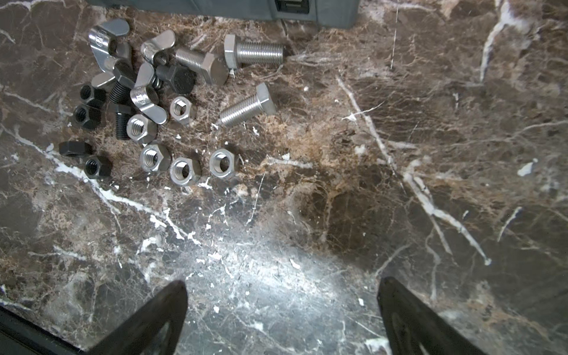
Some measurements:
Operator: If you listed the objects in the order a Hebrew reader scans a line, which comes first, the silver screw at pixel 259,104 or the silver nut at pixel 154,156?
Robot: the silver screw
Operator: Tapping the silver screw at pixel 259,104 on its left side as the camera sees it: will that move the silver screw at pixel 259,104 away from the black nut at pixel 97,164?
Robot: yes
Operator: Suppose the photo is turned upside down. Does the black nut at pixel 97,164 end up nearer the bottom than the silver screw at pixel 259,104?
Robot: no
Operator: To put the black nut at pixel 97,164 dead centre, is aiming the camera a bit more to the left the correct fix?
Robot: yes
